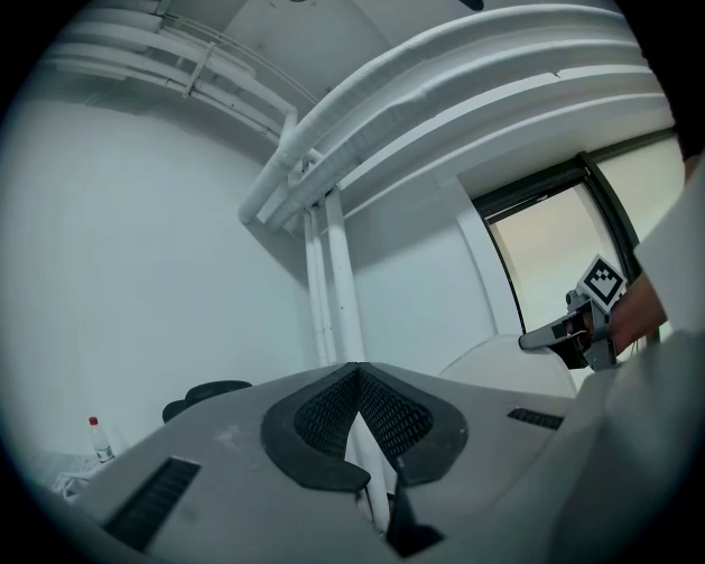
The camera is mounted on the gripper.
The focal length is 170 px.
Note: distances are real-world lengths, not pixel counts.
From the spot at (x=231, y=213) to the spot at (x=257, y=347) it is 78.4 centimetres.
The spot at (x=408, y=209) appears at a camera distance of 80.8 centimetres.
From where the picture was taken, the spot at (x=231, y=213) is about 85.0 centimetres away.
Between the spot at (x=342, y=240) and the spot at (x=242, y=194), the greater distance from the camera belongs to the spot at (x=242, y=194).
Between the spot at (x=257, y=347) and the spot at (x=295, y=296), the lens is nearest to the spot at (x=257, y=347).
